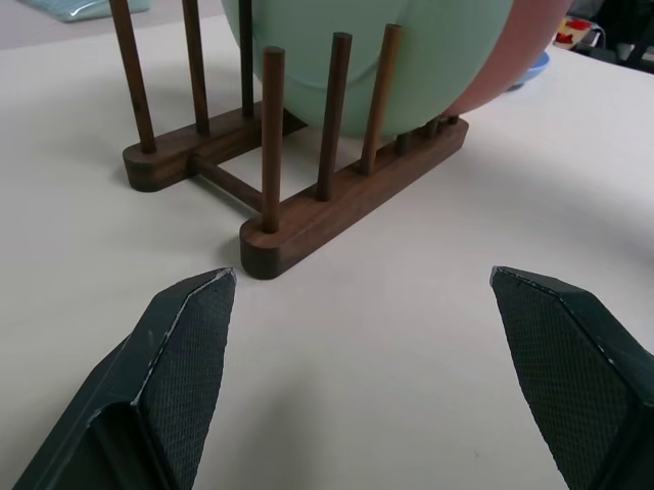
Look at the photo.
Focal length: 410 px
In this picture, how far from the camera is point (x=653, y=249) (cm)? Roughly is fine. It's about 24 centimetres away.
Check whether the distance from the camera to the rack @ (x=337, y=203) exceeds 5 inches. yes
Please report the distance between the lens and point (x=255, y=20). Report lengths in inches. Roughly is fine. About 9 inches from the camera.
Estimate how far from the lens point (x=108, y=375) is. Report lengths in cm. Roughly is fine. Roughly 6 centimetres.
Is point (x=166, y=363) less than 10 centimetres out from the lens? yes
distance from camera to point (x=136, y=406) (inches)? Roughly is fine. Roughly 2 inches.
